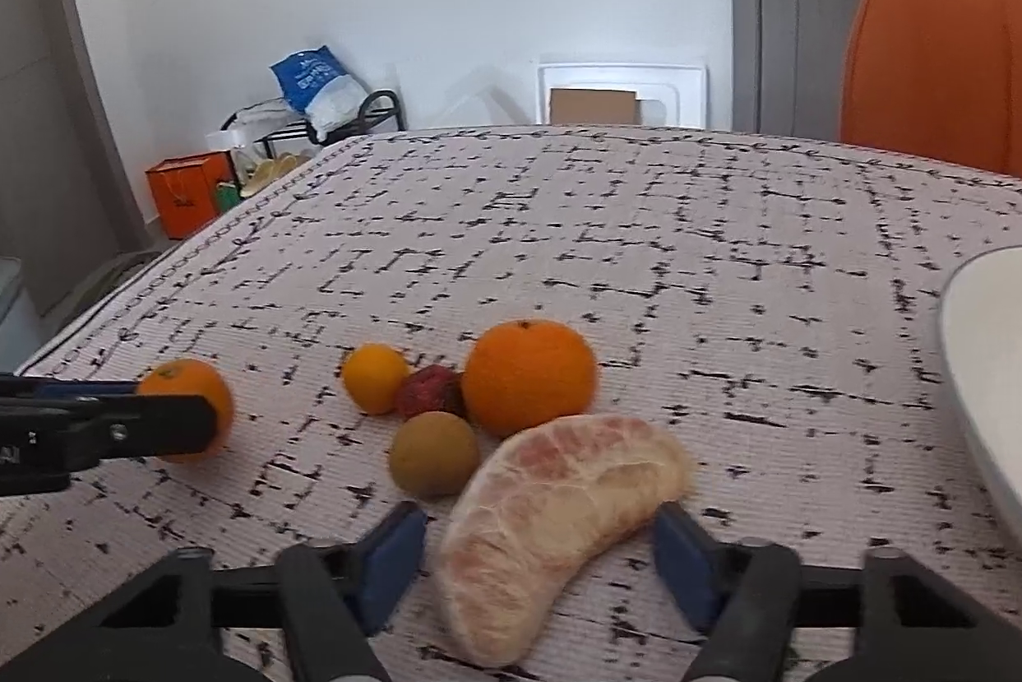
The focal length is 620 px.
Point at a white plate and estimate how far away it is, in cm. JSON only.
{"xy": [1013, 350], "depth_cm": 18.3}
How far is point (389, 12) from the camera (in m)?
1.61
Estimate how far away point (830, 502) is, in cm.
16.5
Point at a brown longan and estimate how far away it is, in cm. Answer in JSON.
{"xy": [433, 455], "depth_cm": 17.7}
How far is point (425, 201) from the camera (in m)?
0.36
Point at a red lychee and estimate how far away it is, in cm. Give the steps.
Position in the image: (428, 392)
Edges: (397, 392), (461, 390)
Apparent size = √((461 - 397)² + (392 - 390)²) = 64 px
Real size ≈ 2.2 cm
Depth = focal length × real size / apparent size = 620 × 2.2 / 64 = 21.3 cm
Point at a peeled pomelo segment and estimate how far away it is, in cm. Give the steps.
Position in the image: (561, 525)
Edges: (483, 462), (586, 566)
Apparent size = √((586 - 483)² + (566 - 462)²) = 146 px
Real size ≈ 3.9 cm
Depth = focal length × real size / apparent size = 620 × 3.9 / 146 = 16.6 cm
